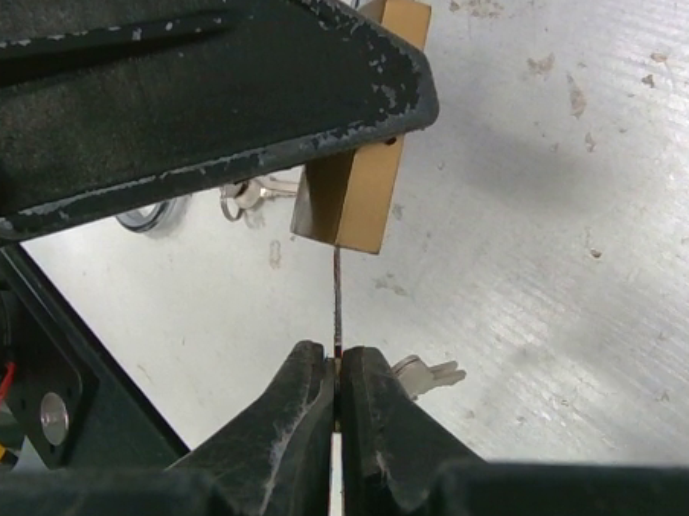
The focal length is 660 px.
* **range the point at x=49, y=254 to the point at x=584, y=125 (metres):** 0.324
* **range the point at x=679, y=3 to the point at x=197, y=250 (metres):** 0.215
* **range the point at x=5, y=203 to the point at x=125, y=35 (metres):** 0.030
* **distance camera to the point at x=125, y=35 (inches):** 3.8
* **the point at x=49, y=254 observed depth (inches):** 15.7
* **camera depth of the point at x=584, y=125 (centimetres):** 19.5
